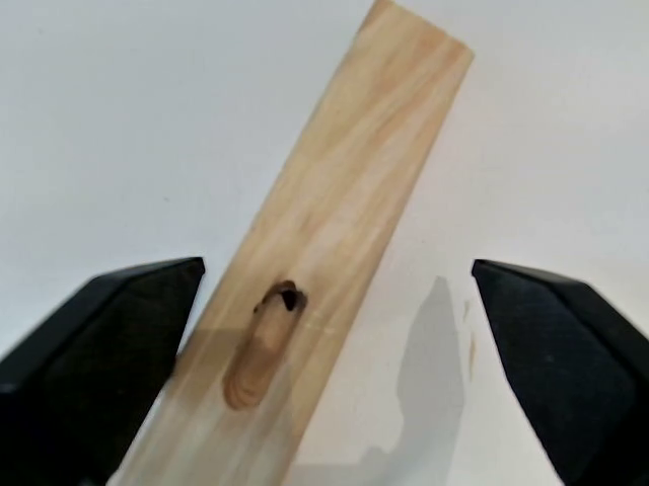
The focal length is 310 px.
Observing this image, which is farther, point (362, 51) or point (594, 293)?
point (362, 51)

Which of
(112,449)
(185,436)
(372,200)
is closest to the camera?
(112,449)

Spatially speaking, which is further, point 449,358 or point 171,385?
point 449,358

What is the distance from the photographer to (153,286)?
0.072 metres

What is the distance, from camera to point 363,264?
0.100m

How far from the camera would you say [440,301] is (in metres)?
0.109

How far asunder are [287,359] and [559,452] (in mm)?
66

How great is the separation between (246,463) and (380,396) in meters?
0.044

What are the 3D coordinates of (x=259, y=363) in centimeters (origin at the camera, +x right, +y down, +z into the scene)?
(-2.0, 3.1, 8.8)

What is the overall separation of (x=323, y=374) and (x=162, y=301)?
49mm

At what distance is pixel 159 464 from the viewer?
0.080 meters

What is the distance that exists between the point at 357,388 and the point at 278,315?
0.117 ft

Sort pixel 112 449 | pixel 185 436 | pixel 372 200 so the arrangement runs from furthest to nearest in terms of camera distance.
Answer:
pixel 372 200
pixel 185 436
pixel 112 449

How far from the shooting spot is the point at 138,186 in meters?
0.104

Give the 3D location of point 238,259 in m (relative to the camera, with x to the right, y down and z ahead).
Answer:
(-0.028, 0.001, 0.094)

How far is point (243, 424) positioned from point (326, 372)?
0.026 metres

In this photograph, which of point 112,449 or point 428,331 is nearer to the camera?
point 112,449

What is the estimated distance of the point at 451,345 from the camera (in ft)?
0.351

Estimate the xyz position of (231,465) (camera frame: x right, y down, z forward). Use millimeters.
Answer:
(-27, 56, 82)

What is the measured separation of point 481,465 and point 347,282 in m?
0.075

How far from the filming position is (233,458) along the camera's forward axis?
83mm

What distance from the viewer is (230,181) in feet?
0.346

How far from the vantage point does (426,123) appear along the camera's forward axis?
112mm
